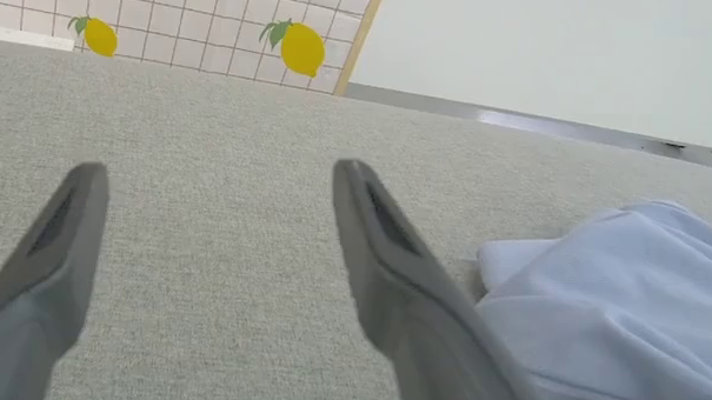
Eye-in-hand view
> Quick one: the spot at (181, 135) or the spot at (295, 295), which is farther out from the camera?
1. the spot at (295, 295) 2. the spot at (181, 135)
2.
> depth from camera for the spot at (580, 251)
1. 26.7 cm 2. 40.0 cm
1.
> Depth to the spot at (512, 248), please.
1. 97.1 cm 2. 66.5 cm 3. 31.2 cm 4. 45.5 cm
3.
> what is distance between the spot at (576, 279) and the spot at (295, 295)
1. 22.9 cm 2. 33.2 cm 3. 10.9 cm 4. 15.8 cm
3.
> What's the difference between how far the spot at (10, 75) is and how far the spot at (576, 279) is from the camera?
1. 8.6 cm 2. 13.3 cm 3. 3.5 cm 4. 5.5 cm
4.
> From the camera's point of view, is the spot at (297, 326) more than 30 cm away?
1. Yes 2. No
2.
